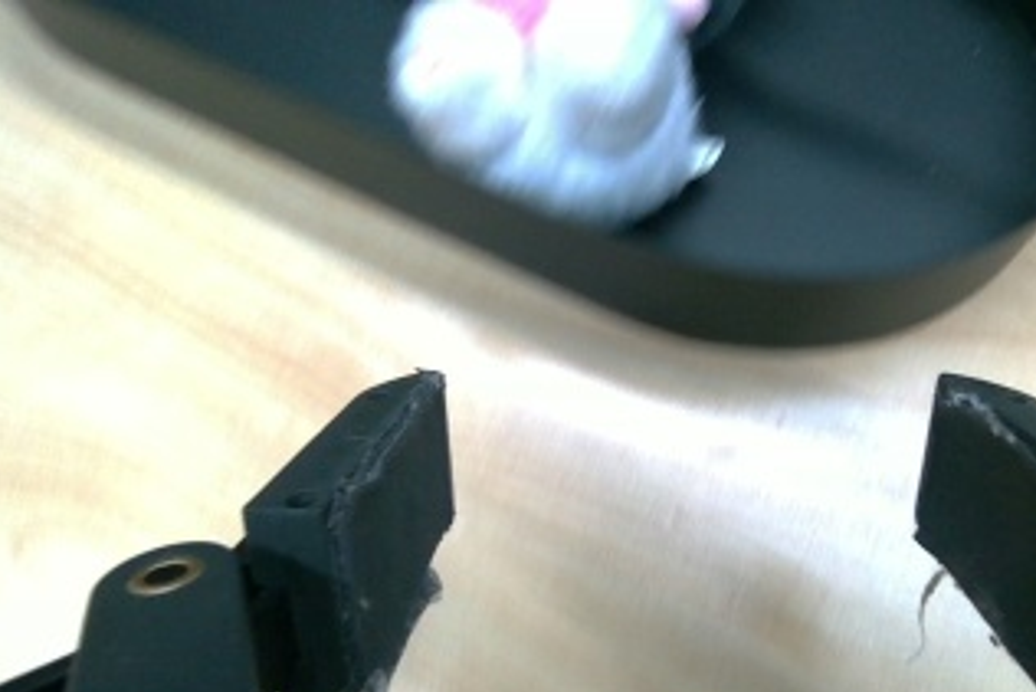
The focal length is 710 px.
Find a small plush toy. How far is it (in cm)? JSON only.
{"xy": [539, 86], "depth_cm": 12.6}
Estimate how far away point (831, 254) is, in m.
0.158
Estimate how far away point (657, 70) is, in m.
0.126
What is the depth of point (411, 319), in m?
0.150
